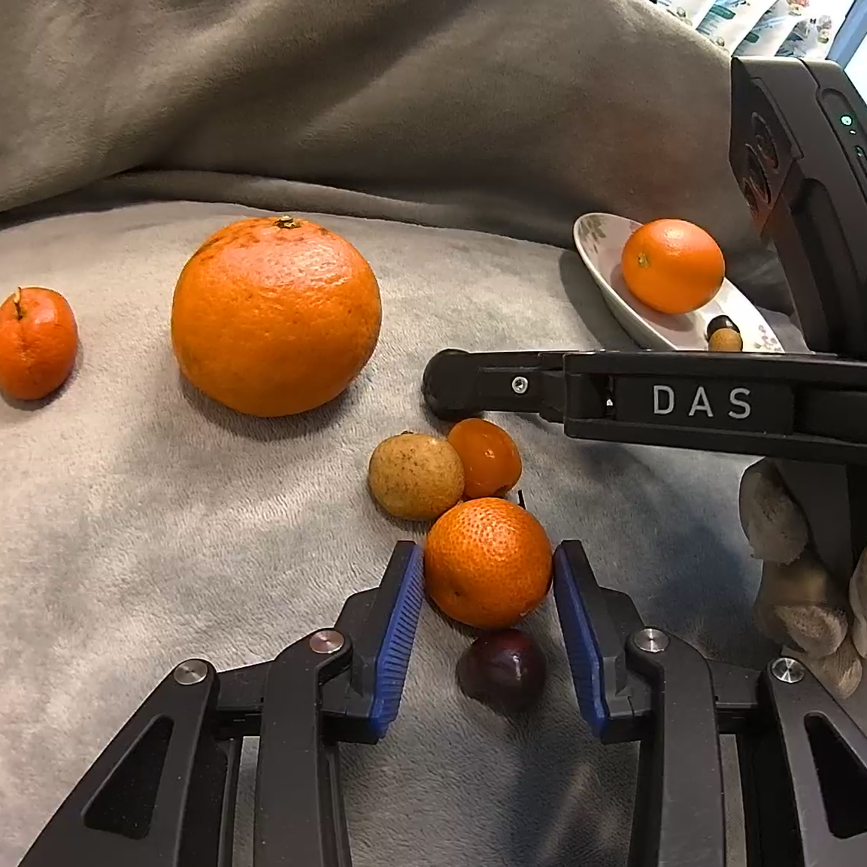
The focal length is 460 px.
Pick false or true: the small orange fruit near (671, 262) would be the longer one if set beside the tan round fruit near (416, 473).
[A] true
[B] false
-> [A]
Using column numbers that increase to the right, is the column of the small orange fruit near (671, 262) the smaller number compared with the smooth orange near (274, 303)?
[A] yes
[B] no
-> [B]
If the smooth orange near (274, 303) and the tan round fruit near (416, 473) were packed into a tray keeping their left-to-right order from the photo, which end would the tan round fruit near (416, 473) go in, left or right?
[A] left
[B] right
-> [B]
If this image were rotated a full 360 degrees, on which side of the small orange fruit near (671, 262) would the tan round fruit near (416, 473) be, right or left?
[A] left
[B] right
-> [A]
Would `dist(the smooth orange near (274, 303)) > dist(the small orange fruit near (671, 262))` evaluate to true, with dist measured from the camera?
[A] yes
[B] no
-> [B]
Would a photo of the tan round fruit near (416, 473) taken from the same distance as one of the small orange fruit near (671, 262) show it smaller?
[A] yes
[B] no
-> [A]
